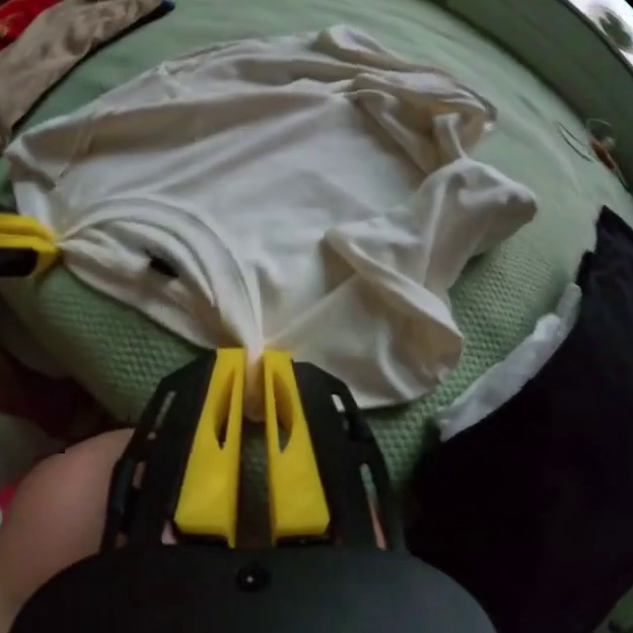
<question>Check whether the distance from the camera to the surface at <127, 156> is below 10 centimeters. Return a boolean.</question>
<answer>False</answer>
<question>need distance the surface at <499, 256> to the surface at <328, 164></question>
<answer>I get 17.3 centimeters.</answer>
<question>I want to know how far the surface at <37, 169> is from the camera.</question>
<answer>Estimated at 18.3 centimeters.</answer>
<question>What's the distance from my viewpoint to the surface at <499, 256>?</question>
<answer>The surface at <499, 256> sits about 24.2 centimeters away.</answer>
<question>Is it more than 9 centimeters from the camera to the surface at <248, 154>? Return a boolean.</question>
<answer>True</answer>
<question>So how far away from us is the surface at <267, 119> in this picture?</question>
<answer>It's about 22.4 centimeters away.</answer>
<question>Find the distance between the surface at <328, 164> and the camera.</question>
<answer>The surface at <328, 164> sits about 22.9 centimeters away.</answer>
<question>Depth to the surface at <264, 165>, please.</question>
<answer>Estimated at 22.0 centimeters.</answer>
